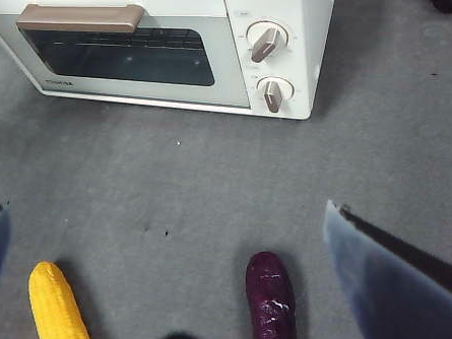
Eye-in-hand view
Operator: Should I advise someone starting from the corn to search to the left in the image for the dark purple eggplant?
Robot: no
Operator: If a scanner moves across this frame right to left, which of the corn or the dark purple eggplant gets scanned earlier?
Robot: the dark purple eggplant
